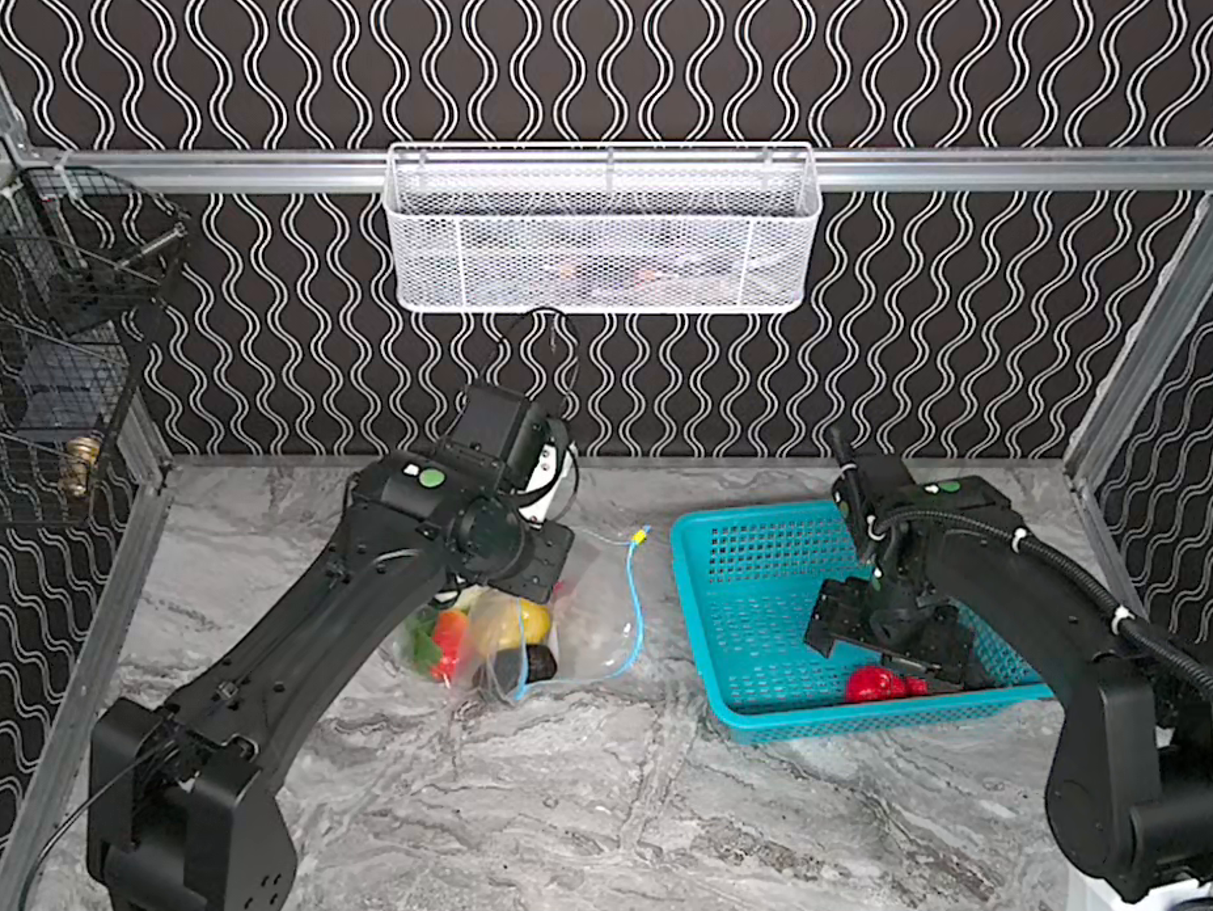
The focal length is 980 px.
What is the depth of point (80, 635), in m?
1.104
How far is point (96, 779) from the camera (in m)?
0.489
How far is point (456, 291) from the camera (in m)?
0.918
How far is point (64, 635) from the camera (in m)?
1.088
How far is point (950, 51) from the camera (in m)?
0.891
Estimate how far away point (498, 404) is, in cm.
66.7
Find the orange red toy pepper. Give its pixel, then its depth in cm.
(452, 642), 98.4 cm
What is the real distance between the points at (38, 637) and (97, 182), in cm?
46.5
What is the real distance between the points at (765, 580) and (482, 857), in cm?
43.4
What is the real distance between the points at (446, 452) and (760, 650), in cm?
51.3
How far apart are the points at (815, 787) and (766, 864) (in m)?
0.098
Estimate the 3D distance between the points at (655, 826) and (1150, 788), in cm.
48.1
